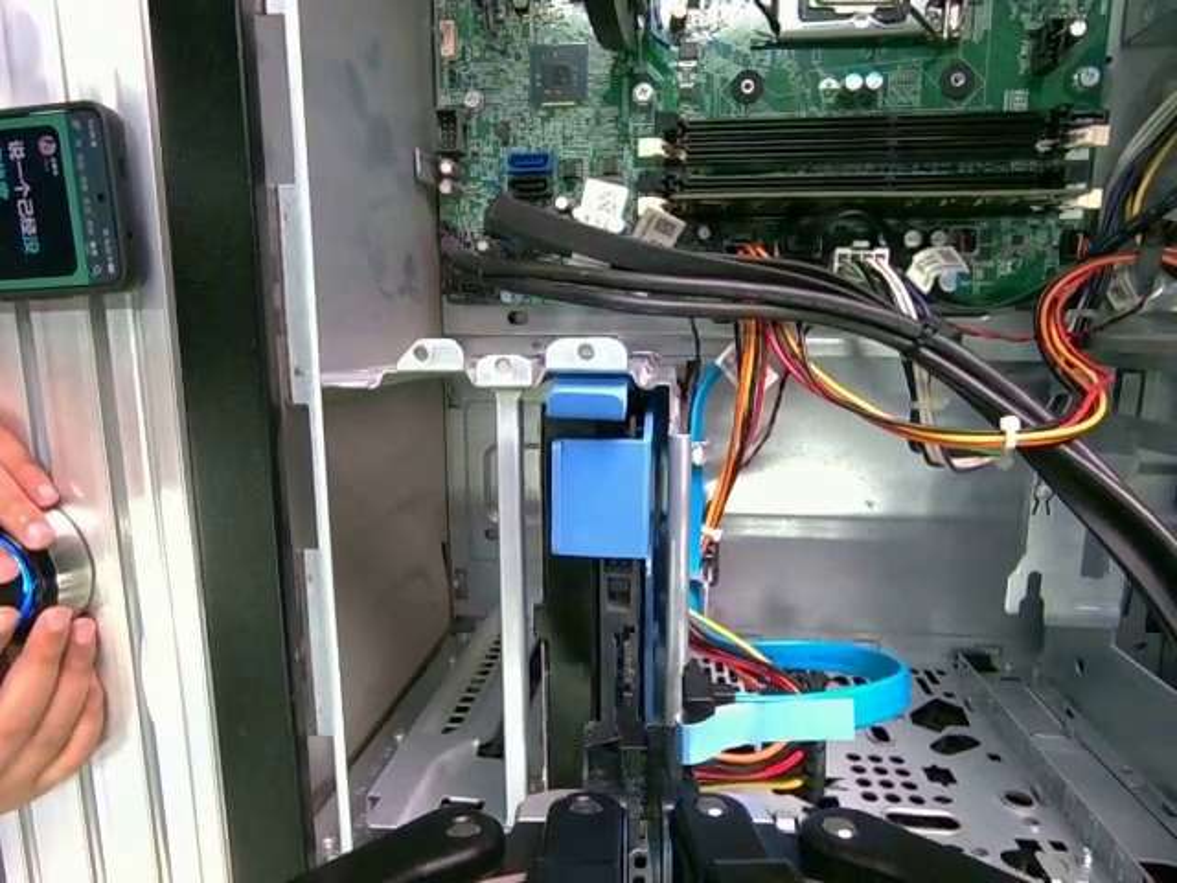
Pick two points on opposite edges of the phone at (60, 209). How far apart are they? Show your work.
Physical size: about 7.9 cm
Edges: (53, 105), (67, 294)
Apparent size = sqrt((67 - 53)^2 + (294 - 105)^2) = 190 px
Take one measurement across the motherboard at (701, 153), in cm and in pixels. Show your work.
Physical size: about 23.5 cm
Edges: (438, 153), (1093, 153)
Apparent size = 1093 - 438 = 655 px
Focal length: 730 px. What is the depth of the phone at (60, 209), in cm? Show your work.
Distance = focal length * physical size / apparent size = 730 * 7.9 / 190 = 30.4 cm
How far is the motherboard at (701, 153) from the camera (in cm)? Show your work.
Distance = focal length * physical size / apparent size = 730 * 23.5 / 655 = 26.2 cm
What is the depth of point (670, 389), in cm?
16.7
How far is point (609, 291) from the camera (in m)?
0.219
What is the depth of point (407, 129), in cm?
26.2
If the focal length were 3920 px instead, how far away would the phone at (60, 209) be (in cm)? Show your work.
Distance = focal length * physical size / apparent size = 3920 * 7.9 / 190 = 163.0 cm
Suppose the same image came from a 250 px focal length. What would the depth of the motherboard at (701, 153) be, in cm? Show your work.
Distance = focal length * physical size / apparent size = 250 * 23.5 / 655 = 9.0 cm
